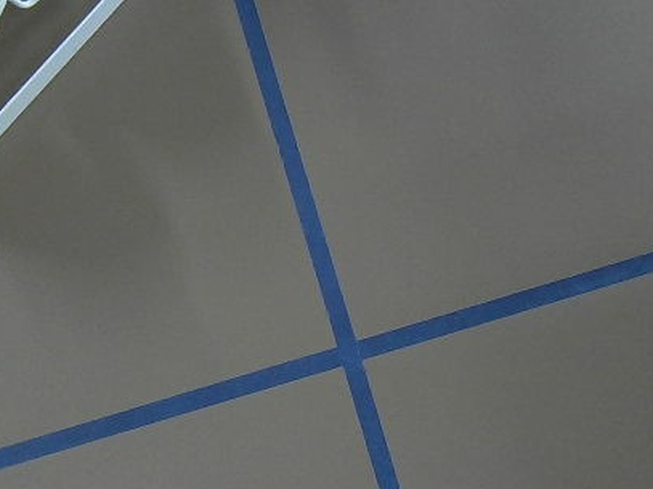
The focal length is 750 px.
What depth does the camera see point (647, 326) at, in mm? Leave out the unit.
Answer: 362
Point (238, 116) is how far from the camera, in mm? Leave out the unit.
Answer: 381
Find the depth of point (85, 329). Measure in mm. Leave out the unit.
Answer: 376
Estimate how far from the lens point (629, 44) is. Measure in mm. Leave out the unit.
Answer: 375
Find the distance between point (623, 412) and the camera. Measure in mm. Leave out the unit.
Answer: 358
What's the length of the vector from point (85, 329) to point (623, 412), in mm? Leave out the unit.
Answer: 268
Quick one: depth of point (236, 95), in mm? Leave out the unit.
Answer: 382
